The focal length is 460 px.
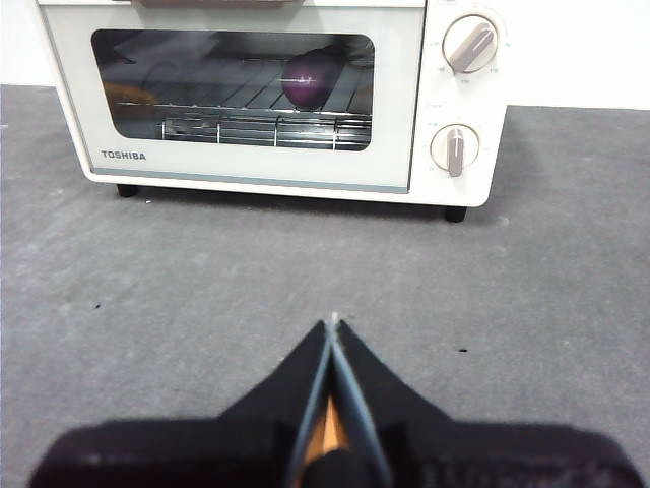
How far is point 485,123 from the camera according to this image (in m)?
0.34

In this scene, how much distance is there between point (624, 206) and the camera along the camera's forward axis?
1.432 ft

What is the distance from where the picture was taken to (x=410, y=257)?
36.7 cm

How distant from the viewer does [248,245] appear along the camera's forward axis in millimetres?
380

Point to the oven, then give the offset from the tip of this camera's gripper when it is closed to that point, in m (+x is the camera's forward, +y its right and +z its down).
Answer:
[85, 122], offset (0.261, -0.212, -0.129)

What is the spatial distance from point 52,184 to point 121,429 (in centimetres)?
49.8

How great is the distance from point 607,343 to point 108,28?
414 mm

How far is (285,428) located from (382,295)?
0.868 feet

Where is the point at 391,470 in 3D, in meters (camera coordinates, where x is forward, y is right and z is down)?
(0.067, 0.009, 0.033)

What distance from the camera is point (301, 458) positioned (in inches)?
3.27

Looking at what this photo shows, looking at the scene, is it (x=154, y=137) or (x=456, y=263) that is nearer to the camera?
(x=456, y=263)

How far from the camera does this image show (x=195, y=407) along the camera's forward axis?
0.820ft

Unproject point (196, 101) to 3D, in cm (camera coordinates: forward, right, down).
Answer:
(37.3, -11.1, -11.5)

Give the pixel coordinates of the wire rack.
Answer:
(254,120)

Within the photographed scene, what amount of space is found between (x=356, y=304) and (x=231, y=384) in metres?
0.10

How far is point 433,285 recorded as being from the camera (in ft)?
1.11

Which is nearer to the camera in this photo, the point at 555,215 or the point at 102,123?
the point at 102,123

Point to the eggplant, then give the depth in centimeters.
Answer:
(310, 79), 35.0 centimeters

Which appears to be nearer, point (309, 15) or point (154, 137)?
point (309, 15)

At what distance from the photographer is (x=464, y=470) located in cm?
5.4
